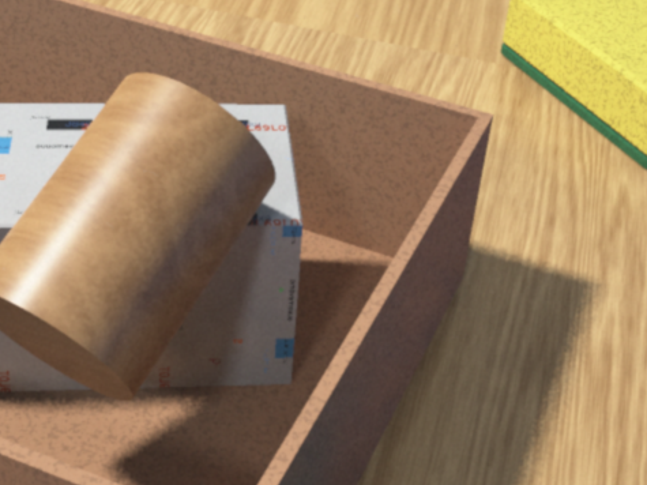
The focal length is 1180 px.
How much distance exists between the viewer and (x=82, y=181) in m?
0.312

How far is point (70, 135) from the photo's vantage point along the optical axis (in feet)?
1.259

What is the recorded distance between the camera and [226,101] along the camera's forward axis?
445 millimetres

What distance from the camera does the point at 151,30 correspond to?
0.440 m

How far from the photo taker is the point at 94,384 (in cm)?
33.2

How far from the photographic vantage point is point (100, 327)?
0.299 meters

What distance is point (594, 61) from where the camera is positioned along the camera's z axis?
1.743 ft

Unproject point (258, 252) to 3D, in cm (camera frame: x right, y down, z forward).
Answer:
(-2.0, 0.3, 36.2)

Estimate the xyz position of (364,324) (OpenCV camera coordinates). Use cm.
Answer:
(1.1, 2.2, 32.0)

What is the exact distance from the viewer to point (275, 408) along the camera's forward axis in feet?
1.285

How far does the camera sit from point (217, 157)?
1.049 ft
